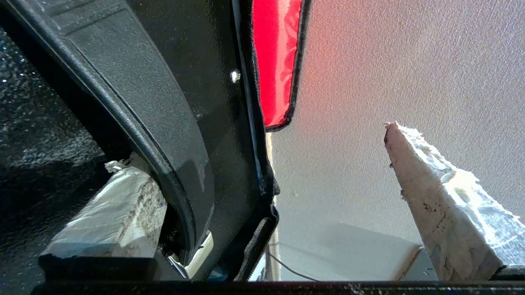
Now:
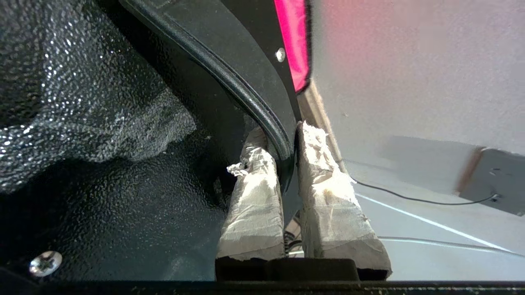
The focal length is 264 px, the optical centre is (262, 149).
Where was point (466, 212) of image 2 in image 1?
out of view
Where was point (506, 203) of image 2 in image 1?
out of view
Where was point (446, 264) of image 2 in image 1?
out of view
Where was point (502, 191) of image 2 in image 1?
out of view
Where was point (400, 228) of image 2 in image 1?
out of view
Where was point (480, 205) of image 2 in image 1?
out of view
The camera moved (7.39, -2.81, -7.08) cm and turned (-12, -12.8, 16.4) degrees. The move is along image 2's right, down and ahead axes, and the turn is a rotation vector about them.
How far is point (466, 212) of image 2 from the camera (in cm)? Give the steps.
Same point in image 1: out of view, so can't triangulate
Depth ≈ 54.8 cm
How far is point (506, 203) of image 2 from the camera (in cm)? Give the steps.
Same point in image 1: out of view, so can't triangulate
Depth ≈ 45.1 cm
